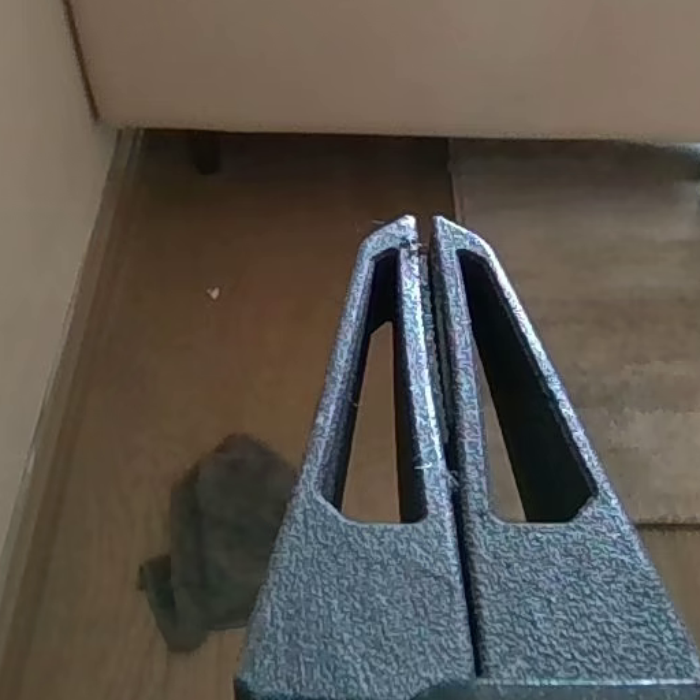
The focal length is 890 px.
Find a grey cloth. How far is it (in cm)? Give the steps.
Pixel: (203, 580)
Endpoints: (171, 650), (257, 440)
Size in pixels = √((257 - 171)² + (650 - 440)²) = 227 px
True size ≈ 21.3 cm
Depth = focal length × true size / size in pixels = 890 × 21.3 / 227 = 83.5 cm
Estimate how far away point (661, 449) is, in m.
0.892
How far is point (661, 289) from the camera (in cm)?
102.8
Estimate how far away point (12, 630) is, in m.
0.725
